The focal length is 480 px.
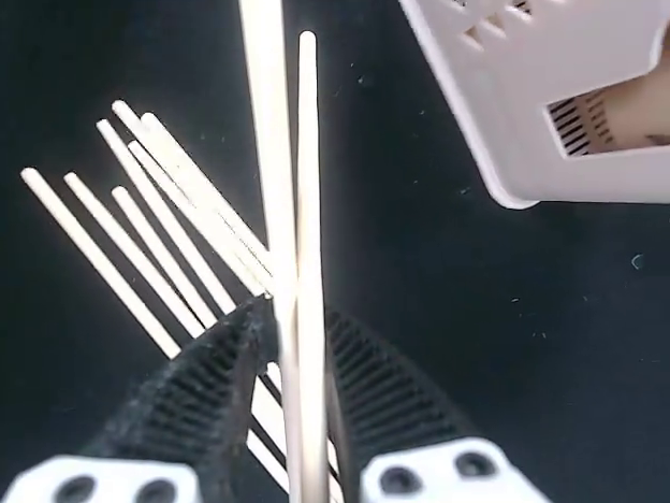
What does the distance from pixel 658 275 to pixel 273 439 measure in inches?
8.57

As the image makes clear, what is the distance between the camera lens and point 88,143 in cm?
19.7

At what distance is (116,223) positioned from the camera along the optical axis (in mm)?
200

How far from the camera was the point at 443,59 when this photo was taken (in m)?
0.223

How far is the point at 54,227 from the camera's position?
0.196 metres

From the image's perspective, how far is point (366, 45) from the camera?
0.713ft

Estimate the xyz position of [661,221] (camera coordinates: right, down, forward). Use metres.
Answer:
(0.175, -0.016, 0.257)

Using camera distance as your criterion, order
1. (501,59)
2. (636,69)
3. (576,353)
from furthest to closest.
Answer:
(576,353)
(501,59)
(636,69)

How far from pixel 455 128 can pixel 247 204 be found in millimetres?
104

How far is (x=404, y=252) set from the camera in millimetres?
225

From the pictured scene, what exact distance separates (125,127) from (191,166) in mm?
30

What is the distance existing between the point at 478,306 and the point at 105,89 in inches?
7.47

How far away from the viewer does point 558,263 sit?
0.798 ft

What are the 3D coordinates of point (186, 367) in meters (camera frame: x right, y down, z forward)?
(-0.031, 0.024, 0.103)

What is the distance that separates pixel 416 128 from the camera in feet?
0.734

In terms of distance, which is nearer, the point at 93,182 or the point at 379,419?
the point at 379,419

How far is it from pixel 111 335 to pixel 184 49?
0.401 feet

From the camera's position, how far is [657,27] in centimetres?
12.8

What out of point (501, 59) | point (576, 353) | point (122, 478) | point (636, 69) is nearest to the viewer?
point (122, 478)

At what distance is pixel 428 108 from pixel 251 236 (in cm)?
10.1

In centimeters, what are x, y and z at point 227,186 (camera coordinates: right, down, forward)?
(-4.6, -2.8, 20.9)
